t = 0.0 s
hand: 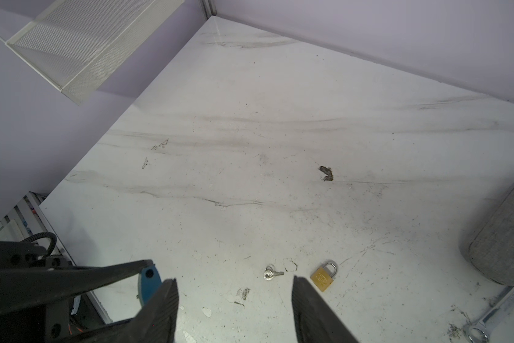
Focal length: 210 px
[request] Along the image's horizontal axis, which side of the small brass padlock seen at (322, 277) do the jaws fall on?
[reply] Left.
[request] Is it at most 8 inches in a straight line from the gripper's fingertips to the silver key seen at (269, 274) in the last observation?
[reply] No.
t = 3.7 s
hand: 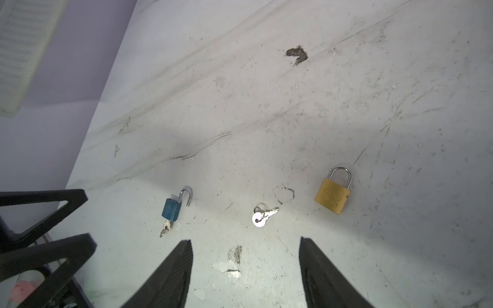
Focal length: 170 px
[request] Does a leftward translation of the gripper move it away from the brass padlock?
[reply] Yes.
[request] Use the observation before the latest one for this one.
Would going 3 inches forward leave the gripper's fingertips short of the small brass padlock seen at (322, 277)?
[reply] Yes.
